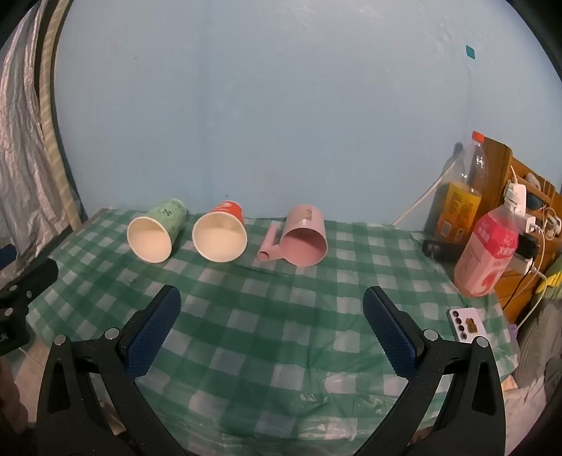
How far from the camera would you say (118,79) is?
12.39 inches

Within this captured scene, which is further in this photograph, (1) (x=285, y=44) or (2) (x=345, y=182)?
(2) (x=345, y=182)

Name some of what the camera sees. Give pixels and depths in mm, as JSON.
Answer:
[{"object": "red paper cup", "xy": [221, 235], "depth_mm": 375}, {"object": "checked tabletop", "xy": [281, 333], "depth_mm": 238}, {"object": "green paper cup", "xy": [155, 235], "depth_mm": 358}, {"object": "pink plastic mug", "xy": [306, 239], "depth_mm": 385}]

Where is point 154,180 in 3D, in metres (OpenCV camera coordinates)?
(-0.279, -0.113, 0.449)

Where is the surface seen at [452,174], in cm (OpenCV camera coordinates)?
(40.3, -12.1, 35.1)

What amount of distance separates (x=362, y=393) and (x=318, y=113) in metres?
0.423

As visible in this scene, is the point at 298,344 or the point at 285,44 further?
the point at 285,44

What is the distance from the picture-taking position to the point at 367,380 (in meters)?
0.178

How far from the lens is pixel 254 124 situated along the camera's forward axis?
37.1cm

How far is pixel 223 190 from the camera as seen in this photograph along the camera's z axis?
0.449 meters

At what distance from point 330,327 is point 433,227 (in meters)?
0.389

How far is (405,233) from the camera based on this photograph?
42.1 cm

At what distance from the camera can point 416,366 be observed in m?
0.048

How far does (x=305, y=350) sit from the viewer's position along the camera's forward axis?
21.8cm

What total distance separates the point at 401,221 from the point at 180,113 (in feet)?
1.740

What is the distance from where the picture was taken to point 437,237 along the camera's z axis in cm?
38.9

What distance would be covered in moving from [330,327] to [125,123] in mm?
569

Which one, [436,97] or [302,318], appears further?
[436,97]
